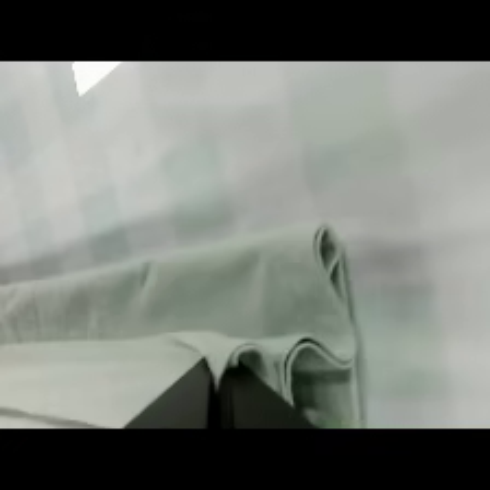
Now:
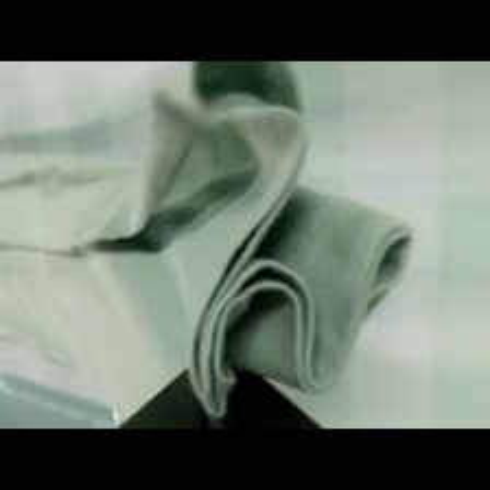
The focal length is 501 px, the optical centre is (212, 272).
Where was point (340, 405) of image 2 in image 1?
out of view
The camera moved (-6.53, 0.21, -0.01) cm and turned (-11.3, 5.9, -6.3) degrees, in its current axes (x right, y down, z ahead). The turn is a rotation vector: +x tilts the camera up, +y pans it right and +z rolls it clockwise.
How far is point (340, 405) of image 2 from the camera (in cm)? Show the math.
Match in image 1: out of view, so can't triangulate
Depth ≈ 25.1 cm
